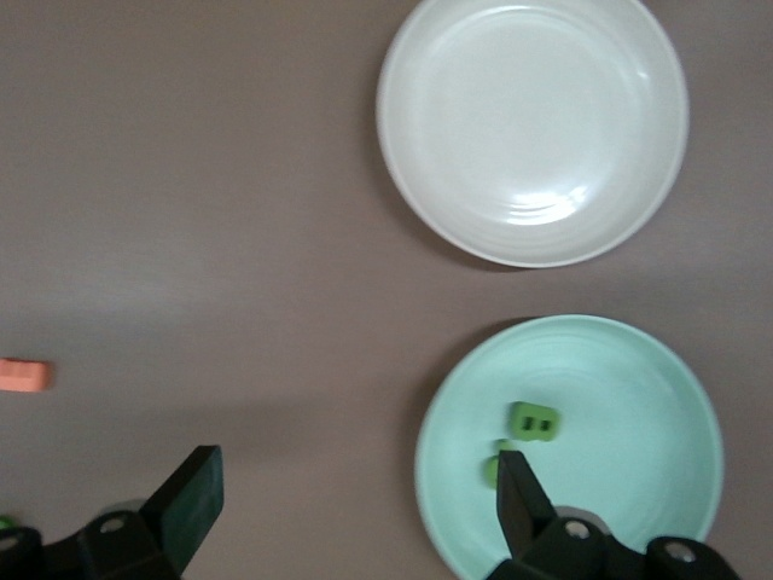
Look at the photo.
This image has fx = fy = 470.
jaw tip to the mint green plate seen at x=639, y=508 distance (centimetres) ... 25
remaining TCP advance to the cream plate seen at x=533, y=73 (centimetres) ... 17
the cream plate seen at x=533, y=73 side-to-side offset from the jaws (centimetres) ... right by 11
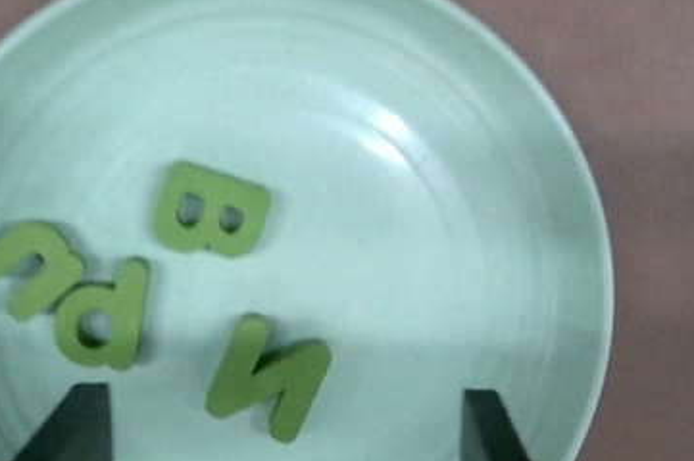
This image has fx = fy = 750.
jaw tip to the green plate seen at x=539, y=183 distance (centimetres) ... 10
